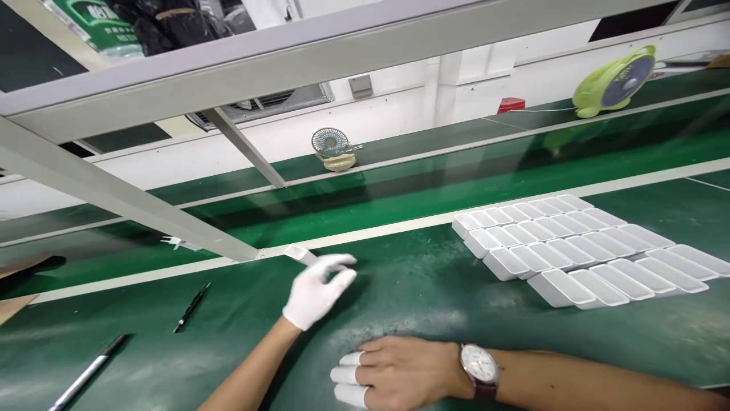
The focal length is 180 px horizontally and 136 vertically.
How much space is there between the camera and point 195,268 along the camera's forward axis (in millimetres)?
502

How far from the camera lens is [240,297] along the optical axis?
406 mm

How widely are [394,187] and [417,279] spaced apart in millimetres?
1206

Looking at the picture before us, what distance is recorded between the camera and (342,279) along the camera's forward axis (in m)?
0.28

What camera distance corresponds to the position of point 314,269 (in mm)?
293

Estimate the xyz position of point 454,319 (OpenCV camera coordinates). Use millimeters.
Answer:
(143, 245, 295)

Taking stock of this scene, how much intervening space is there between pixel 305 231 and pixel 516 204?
1.857 ft

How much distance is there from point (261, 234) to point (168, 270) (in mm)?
264

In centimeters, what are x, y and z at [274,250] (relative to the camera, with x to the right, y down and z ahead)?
(-26.0, 16.1, 49.7)

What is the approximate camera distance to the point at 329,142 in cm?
74.1

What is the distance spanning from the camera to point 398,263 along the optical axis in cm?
39.4

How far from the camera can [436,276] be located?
35.5 cm

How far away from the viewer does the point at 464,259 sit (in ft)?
1.24

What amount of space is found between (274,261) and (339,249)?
182 mm

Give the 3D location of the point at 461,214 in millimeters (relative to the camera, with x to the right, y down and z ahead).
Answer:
(216, 23, 411)

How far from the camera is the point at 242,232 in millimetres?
622
